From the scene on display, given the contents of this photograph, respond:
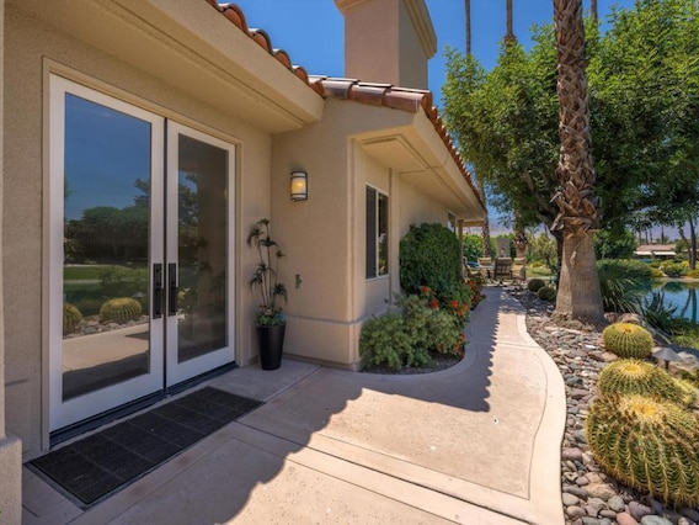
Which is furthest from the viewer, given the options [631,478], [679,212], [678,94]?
[679,212]

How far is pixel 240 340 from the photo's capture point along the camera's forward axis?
201 inches

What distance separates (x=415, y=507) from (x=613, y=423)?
74.4 inches

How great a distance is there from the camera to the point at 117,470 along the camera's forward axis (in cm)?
282

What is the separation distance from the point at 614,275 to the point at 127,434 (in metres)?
12.1

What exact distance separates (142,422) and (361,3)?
10638 millimetres

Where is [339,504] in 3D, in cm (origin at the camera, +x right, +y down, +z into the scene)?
(-8, 185, 250)

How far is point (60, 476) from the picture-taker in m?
2.74

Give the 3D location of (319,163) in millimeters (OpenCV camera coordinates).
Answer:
(-471, -1566, 5157)

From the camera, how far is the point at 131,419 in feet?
11.8

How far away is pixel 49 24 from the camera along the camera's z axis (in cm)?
301

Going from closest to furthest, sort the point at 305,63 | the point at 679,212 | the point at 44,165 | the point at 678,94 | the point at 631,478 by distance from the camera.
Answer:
1. the point at 631,478
2. the point at 44,165
3. the point at 305,63
4. the point at 678,94
5. the point at 679,212

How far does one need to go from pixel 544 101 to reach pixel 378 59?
17.0ft

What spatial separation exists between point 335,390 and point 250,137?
13.2 feet

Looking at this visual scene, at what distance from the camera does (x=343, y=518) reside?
2.37 metres

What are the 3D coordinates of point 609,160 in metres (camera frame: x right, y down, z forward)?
(7.35, -2.86, 9.12)

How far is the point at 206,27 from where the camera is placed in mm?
3103

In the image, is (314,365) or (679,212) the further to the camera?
(679,212)

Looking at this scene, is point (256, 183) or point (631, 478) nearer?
point (631, 478)

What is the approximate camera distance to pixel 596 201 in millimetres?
7618

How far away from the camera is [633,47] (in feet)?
29.9

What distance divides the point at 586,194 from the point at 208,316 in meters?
8.40

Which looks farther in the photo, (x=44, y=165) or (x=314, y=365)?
(x=314, y=365)
